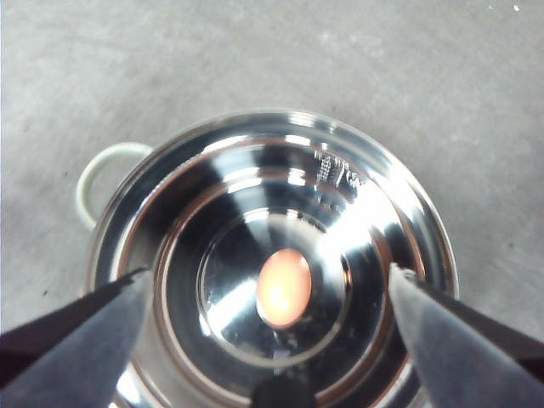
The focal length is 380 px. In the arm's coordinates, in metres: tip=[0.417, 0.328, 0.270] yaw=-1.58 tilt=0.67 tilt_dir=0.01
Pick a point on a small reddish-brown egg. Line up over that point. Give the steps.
Small reddish-brown egg: pixel (284, 287)
Spot straight below the gripper: (280, 302)
Error right in the image ≈ 0.003 m
Error up in the image ≈ 0.012 m
Image right, in the arm's axes = (cos(yaw), sin(yaw)) = (cos(-1.58), sin(-1.58)) = (-0.009, -1.000)
Image up, in the arm's axes = (-sin(yaw), cos(yaw)) = (1.000, -0.009)
Move = error right × image right + error up × image up = 0.003 × (-0.009, -1.000) + 0.012 × (1.000, -0.009) = (0.012, -0.003) m
Target = tip + move = (0.417, 0.328) + (0.012, -0.003) = (0.429, 0.325) m
Distance to move = √(0.012² + (-0.003)²) = 0.012 m
Lined up already (within 0.02 m)? 0.012 < 0.02, so yes
